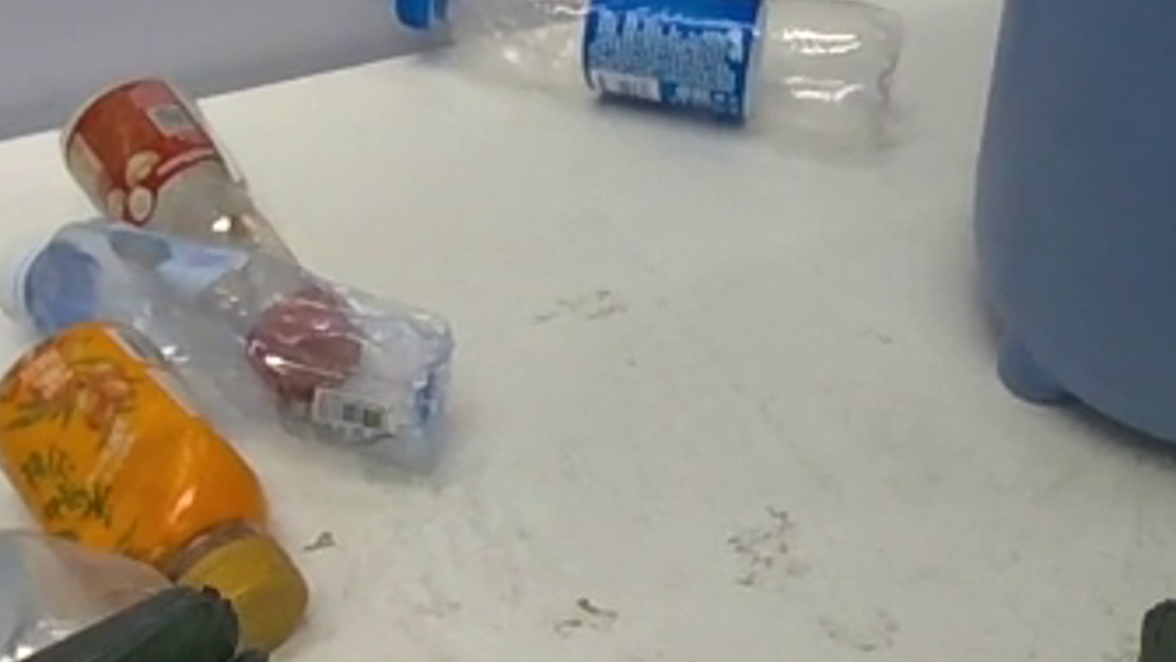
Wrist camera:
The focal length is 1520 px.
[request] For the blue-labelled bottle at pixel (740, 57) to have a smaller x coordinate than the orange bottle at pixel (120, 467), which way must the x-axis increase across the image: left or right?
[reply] Left.
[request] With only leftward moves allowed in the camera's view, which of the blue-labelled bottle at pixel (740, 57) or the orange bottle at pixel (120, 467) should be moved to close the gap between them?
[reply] The blue-labelled bottle.
